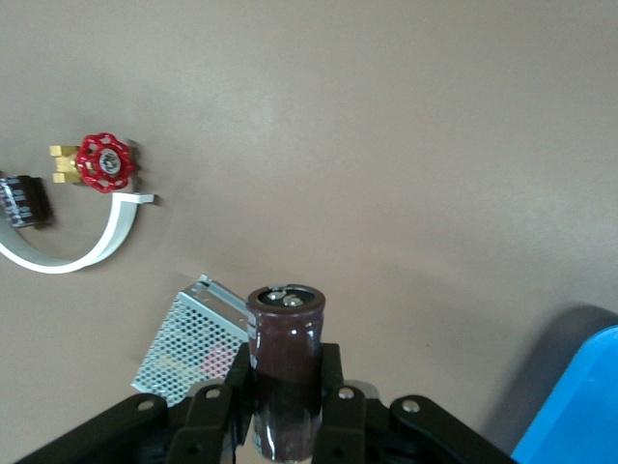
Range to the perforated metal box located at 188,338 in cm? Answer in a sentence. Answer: The perforated metal box located at 188,338 appears at a camera distance of 33.2 cm.
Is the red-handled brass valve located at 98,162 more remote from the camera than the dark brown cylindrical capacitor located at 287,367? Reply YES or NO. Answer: YES
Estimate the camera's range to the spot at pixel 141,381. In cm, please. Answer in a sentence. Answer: The estimated depth of the spot at pixel 141,381 from the camera is 35.2 cm.
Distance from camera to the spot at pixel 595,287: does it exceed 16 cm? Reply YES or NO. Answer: YES
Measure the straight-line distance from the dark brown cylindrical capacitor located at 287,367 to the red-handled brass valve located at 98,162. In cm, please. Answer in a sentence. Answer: The real-world distance between the dark brown cylindrical capacitor located at 287,367 and the red-handled brass valve located at 98,162 is approximately 26.7 cm.
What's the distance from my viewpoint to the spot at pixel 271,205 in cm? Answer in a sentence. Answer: The spot at pixel 271,205 has a depth from the camera of 33.6 cm.
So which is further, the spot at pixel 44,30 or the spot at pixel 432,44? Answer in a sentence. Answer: Looking at the spot at pixel 44,30 and the spot at pixel 432,44, the one further back is the spot at pixel 44,30.
